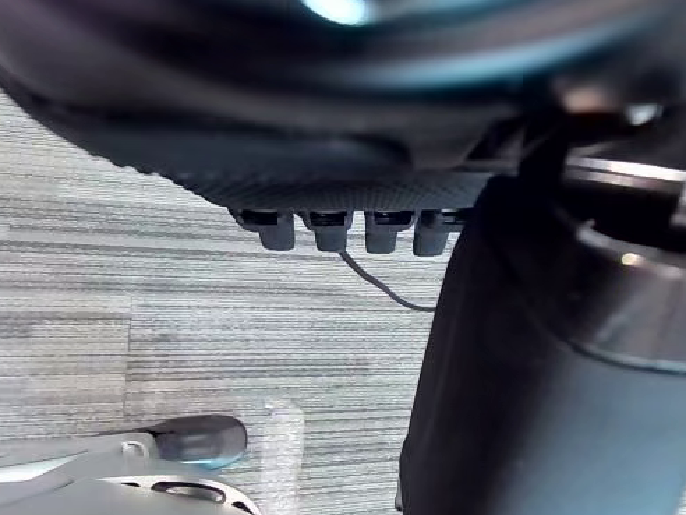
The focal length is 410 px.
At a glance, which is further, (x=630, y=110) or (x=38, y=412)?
(x=38, y=412)

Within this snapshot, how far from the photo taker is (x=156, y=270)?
0.575 m

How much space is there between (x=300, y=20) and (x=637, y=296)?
4.4 centimetres

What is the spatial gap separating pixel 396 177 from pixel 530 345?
31mm

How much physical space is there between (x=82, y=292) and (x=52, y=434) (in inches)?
6.93

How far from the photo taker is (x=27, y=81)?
0.056m

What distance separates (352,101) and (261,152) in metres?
0.015

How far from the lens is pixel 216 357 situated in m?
0.562

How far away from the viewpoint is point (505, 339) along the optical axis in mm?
44

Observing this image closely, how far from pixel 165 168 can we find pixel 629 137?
0.208ft

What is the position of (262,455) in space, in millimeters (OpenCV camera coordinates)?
(-109, 266, 542)

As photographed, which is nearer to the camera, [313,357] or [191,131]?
[191,131]

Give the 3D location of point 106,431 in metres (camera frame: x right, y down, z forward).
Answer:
(-0.291, 0.215, 0.507)

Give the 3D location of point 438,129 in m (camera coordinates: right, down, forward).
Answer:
(0.012, -0.015, 0.051)

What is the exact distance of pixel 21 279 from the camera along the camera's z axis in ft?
1.763

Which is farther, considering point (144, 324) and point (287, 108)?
point (144, 324)

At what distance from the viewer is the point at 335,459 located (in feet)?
1.850

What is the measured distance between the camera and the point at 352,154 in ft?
0.185

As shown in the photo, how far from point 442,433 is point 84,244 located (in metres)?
0.624

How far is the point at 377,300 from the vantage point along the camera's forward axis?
0.638m

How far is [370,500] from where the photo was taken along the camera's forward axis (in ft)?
1.839
